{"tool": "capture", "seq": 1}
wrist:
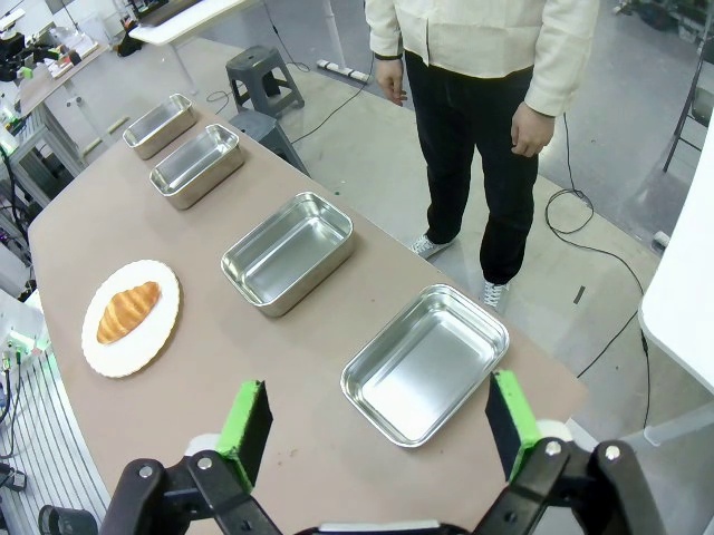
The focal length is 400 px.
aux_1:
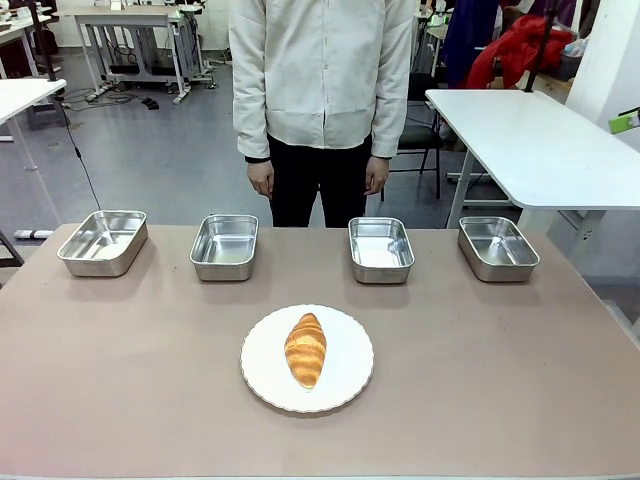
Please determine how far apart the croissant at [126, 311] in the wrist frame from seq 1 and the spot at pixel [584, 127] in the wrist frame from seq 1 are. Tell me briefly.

~2.23 metres

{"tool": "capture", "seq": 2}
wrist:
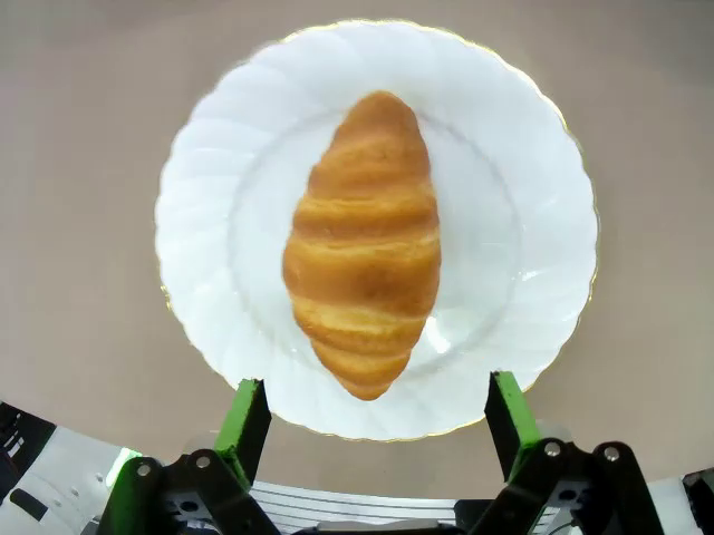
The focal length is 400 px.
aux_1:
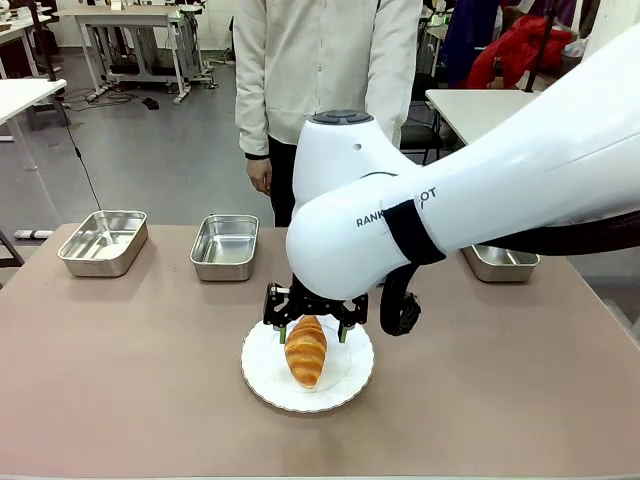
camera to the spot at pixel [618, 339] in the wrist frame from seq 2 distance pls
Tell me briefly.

About 0.21 metres from the camera.

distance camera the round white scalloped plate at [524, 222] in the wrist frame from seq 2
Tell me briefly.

That's 0.17 metres.

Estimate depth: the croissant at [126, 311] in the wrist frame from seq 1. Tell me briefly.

Close to 0.59 metres.

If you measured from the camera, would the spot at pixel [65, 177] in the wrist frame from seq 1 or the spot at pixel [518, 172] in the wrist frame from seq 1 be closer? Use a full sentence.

The spot at pixel [518, 172] in the wrist frame from seq 1 is the nearer one.

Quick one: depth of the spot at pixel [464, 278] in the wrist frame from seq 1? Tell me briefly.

About 1.54 metres from the camera.

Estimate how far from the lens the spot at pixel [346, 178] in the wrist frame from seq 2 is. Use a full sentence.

The camera is 0.16 metres from the spot at pixel [346, 178] in the wrist frame from seq 2.

